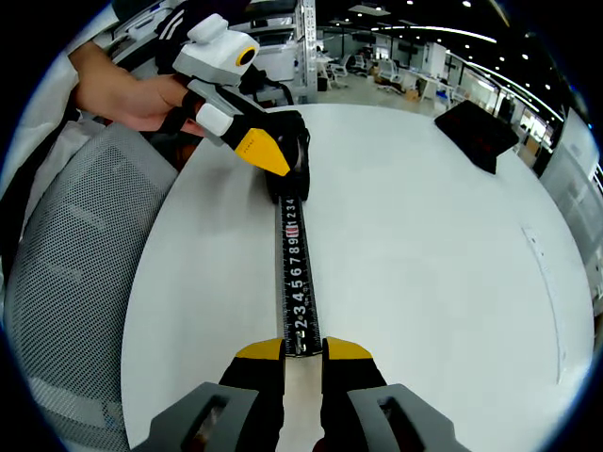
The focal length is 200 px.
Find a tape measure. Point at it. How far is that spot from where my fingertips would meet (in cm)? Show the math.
Where the fingertips would meet: at (310, 330), depth ≈ 12.5 cm
Tape measure: at (300, 317), depth ≈ 12.0 cm
Ahead = object depth - fingertip depth = 12.0 - 12.5 = -0.5 cm
Right of the fingertips ≈ -0.7 cm
Down from the fingertips ≈ -1.2 cm
Distance = √(ahead² + right² + down²) = √((-0.5)² + (-0.7)² + (-1.2)²) = 1.5 cm
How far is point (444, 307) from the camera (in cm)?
14.2
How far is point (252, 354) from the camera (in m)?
0.080
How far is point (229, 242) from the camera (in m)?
0.190
